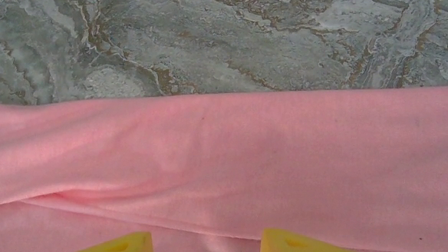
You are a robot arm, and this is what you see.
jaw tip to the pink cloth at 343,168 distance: 4.3 inches
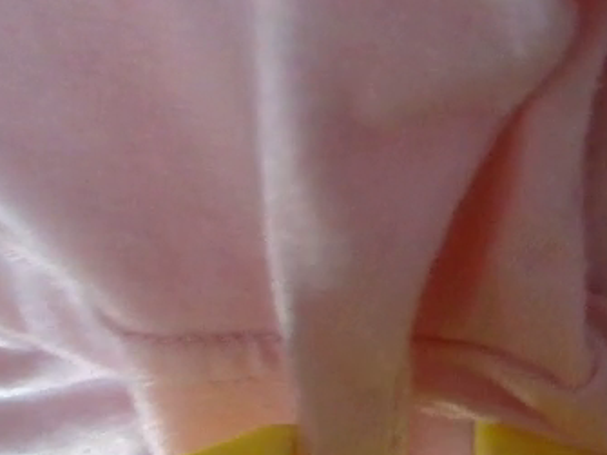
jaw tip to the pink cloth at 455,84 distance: 2.0 inches
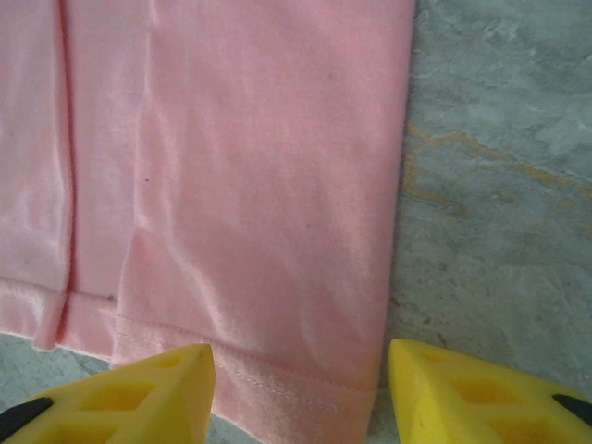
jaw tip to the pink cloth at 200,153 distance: 2.9 inches
